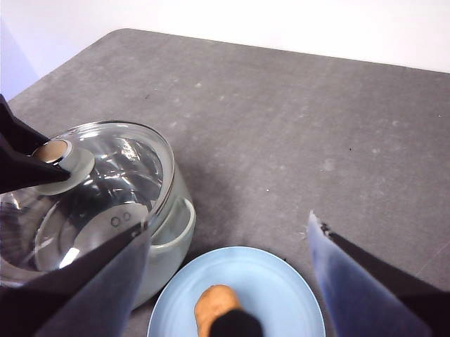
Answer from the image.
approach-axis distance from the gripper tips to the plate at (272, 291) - 0.20 metres
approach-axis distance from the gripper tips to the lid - 0.34 metres
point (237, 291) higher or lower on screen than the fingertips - lower
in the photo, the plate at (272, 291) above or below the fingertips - below
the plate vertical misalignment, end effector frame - down: 0.22 metres
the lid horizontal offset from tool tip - left: 0.17 metres
